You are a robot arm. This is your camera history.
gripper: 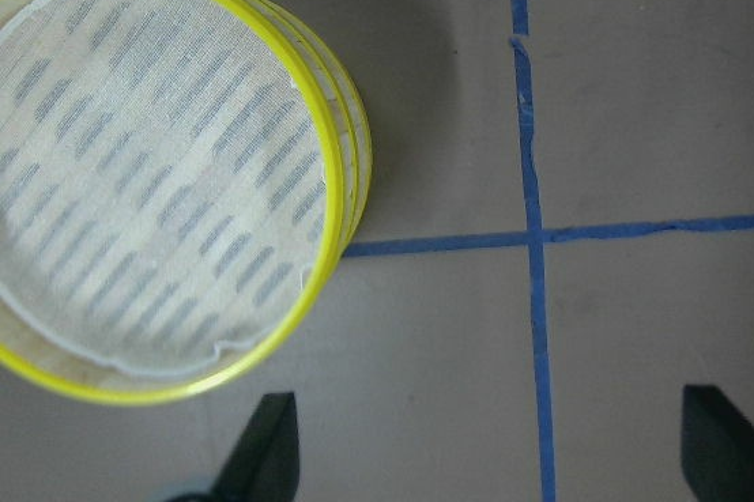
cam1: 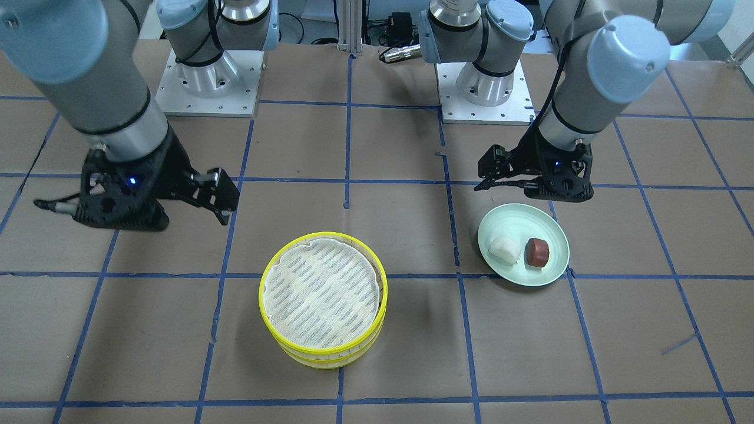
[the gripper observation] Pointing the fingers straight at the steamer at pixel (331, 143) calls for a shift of 6.2 centimeters left and 6.1 centimeters up.
